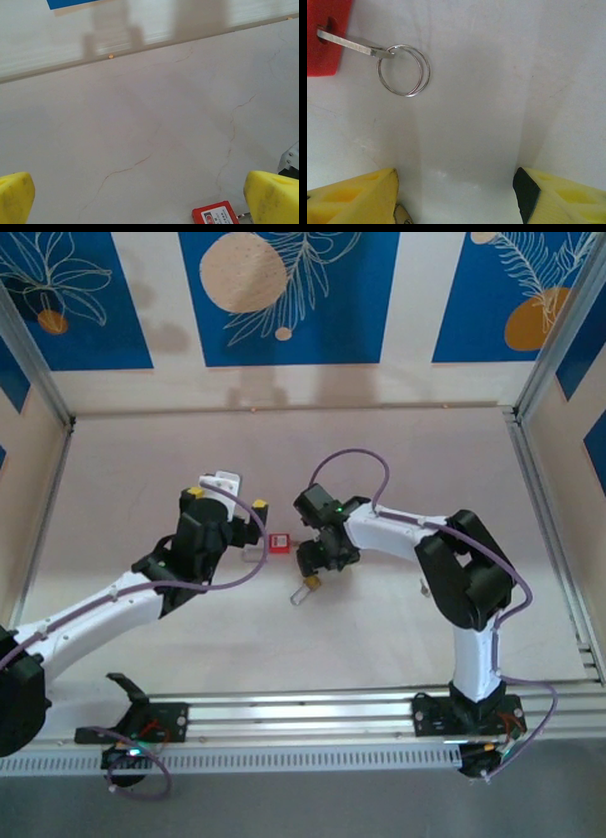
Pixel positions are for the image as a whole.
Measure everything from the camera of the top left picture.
For the next grasp on the red padlock near [218, 220], shift left or shift right?
(1) left
(2) right
(2)

Still short of the red padlock near [218, 220] after the jaws advance 0.2 m straight ahead?
(1) Yes
(2) No
(2)

The red padlock near [218, 220] relative to the end effector axis, up/down, as seen from the wrist camera?
(1) down: 0.15 m
(2) up: 0.15 m
(1)

